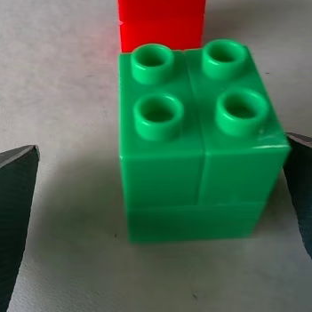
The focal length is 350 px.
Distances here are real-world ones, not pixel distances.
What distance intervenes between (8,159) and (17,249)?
0.021 metres

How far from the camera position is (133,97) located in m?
0.078

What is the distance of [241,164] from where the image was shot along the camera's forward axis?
7.2 cm

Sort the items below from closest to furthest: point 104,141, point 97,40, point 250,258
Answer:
point 250,258 → point 104,141 → point 97,40

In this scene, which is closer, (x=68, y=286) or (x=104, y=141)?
(x=68, y=286)

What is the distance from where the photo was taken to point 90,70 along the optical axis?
134 mm

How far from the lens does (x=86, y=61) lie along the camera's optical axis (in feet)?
0.453

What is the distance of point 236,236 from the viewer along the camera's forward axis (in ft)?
0.306

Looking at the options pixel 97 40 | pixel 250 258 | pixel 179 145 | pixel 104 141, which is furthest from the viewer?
pixel 97 40

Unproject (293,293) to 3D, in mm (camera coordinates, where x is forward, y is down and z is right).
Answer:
(86, 32, 32)

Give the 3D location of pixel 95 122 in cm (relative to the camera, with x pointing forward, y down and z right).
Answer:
(11.7, -1.1, -2.1)

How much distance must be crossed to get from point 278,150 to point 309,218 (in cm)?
2.4

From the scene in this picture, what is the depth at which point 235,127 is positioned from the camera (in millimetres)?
69

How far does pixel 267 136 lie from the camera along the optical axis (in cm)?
7.1

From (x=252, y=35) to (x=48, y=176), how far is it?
99mm

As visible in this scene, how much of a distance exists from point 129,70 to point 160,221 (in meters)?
0.037

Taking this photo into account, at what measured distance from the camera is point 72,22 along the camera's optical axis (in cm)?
15.6

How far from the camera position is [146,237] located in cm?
9.0

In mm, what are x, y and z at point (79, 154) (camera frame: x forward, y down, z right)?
(109, -1, -24)

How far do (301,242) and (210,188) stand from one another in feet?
0.110

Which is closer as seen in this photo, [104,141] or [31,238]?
[31,238]

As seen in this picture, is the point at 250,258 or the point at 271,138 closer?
the point at 271,138
